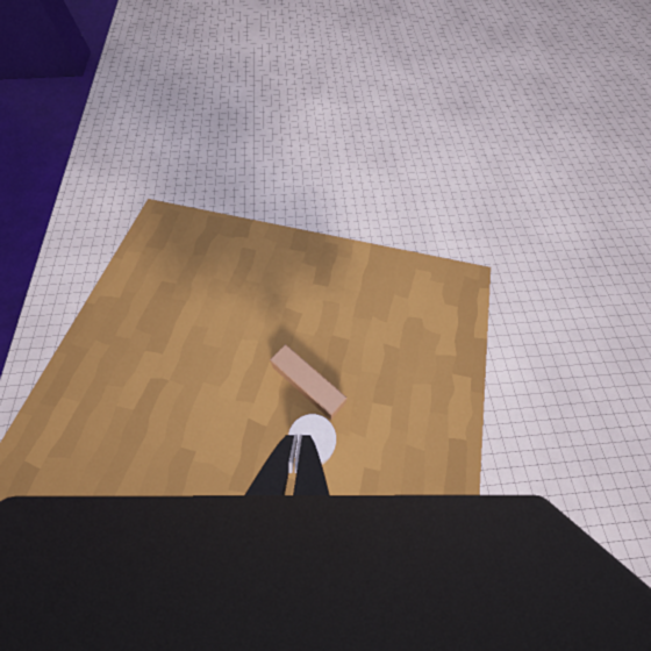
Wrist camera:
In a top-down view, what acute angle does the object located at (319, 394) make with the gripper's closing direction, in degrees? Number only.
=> 42
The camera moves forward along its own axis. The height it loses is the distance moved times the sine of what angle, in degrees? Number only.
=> 65
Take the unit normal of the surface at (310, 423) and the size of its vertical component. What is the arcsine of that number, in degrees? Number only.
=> 90
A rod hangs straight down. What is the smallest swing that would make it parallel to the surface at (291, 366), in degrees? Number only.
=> 89
